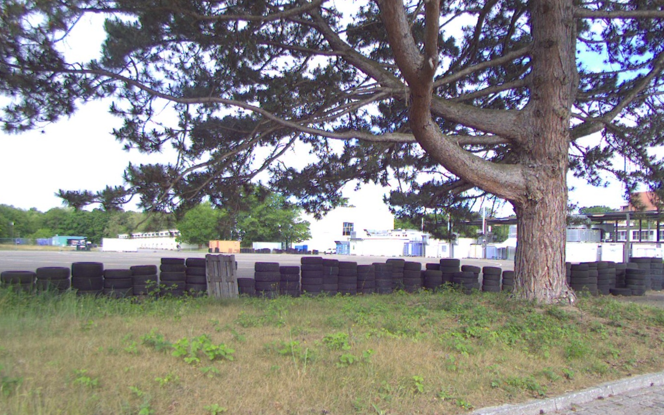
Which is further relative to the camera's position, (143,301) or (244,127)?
(244,127)

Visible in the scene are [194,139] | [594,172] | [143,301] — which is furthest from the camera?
[594,172]

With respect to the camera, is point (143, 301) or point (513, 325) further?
point (143, 301)

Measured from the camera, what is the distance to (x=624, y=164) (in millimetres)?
13087

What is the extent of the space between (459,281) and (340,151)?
5046mm

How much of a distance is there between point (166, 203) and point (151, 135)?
1263 mm

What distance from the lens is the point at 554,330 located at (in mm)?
6980

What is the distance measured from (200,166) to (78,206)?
2.68m

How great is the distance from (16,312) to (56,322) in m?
1.37

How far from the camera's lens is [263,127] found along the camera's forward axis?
8906 millimetres

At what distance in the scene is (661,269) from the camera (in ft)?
67.1

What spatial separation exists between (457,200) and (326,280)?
563 centimetres

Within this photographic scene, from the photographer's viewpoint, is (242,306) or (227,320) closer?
(227,320)

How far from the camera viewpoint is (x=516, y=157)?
9.92 metres

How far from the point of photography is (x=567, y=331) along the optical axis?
6280 mm

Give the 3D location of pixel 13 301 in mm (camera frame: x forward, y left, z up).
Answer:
(8158, 5644, -1602)

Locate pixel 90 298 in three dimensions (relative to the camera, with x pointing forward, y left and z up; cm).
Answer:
(870, 452, -163)

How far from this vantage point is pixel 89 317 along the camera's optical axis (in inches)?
258

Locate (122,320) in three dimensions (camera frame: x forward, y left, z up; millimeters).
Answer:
(6328, 2858, -1481)

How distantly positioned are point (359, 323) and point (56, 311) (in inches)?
202

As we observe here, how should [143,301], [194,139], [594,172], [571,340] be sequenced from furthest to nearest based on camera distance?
[594,172], [194,139], [143,301], [571,340]

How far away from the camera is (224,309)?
783 centimetres

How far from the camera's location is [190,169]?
9.47 meters
